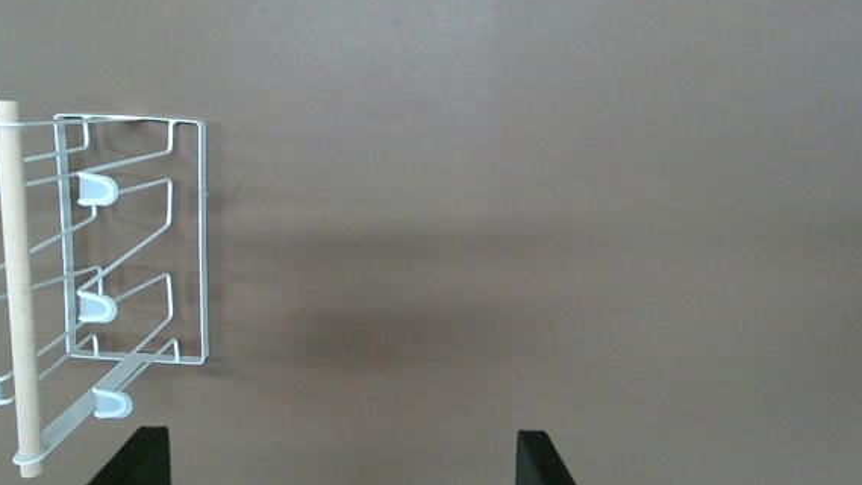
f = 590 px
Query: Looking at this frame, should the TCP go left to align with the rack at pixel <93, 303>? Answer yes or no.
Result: yes
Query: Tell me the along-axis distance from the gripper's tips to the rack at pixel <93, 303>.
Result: Approx. 21.8 centimeters.
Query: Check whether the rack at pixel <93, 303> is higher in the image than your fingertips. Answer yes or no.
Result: Yes.
